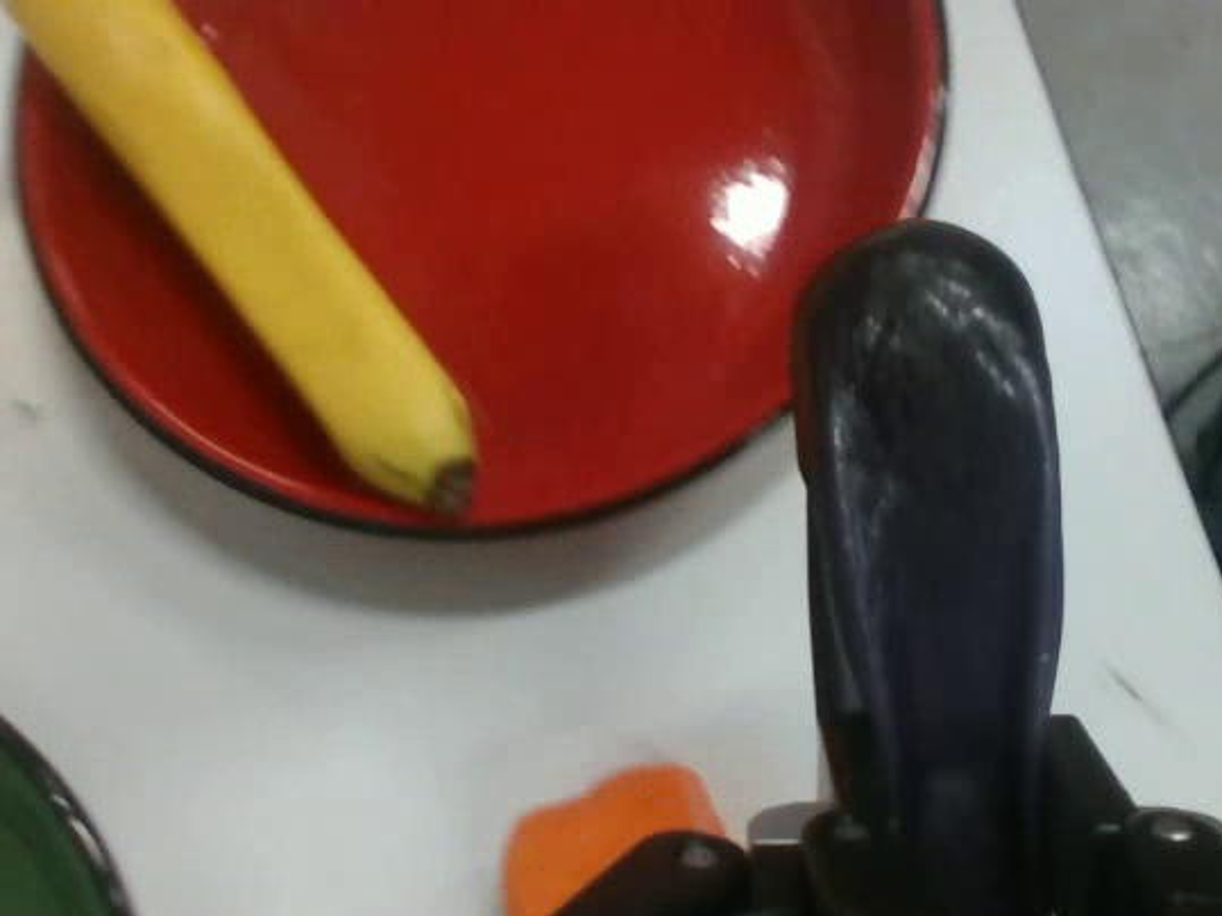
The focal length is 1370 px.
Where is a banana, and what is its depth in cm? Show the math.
Pixel: (148, 85)
Edge pixels: (212, 273), (311, 198)
Size in pixels = √((311 − 212)² + (273 − 198)²) = 124 px
Actual size ≈ 3.0 cm
Distance = focal length × actual size / size in pixels = 1370 × 3.0 / 124 = 33.1 cm
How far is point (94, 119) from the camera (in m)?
0.342
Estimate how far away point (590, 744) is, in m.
0.356
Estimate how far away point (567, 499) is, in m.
0.330
